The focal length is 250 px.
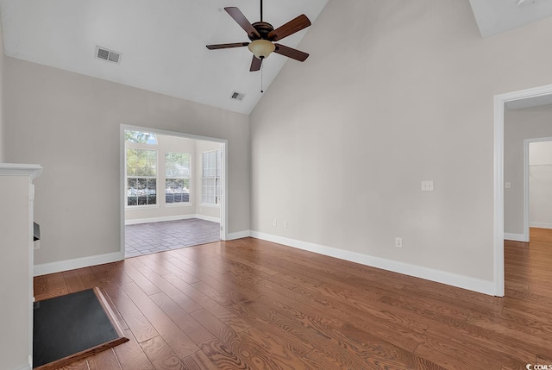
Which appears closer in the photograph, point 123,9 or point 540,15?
point 540,15

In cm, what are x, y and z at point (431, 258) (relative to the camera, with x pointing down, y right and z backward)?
(91, 194, -314)

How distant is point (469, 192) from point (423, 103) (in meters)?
1.21

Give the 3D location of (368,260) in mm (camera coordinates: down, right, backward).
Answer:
(1115, 1362, -3705)

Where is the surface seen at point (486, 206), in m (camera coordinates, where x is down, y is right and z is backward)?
(0.24, 2.31, -2.78)

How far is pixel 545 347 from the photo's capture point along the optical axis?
1.84 metres

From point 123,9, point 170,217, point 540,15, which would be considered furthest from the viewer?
point 170,217

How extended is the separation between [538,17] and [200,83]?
4425 mm

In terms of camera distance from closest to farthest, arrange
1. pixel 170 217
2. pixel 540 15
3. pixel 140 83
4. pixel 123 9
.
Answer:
1. pixel 540 15
2. pixel 123 9
3. pixel 140 83
4. pixel 170 217

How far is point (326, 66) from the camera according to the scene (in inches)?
166

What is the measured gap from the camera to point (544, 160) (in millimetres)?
6832

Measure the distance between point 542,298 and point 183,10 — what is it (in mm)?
5420

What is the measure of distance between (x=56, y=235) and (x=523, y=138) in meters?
8.43

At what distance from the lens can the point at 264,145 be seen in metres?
5.38

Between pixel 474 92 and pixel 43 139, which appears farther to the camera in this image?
pixel 43 139

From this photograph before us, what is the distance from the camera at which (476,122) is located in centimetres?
282

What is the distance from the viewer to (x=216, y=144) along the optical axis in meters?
7.89

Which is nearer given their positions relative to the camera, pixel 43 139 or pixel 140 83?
pixel 43 139

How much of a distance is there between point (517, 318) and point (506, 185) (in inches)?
171

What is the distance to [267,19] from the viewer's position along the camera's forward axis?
13.4 feet

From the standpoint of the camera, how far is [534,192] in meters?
6.87

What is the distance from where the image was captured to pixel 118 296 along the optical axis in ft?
9.00

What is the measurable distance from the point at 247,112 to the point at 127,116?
2.44 meters
